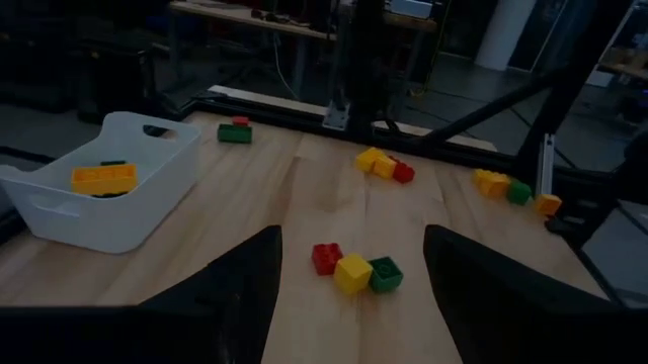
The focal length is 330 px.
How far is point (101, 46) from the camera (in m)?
2.126
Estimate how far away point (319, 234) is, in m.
0.449
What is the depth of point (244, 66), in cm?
377.2
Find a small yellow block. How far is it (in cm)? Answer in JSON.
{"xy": [548, 201], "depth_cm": 58.9}
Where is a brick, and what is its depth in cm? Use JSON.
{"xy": [386, 279], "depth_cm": 37.0}
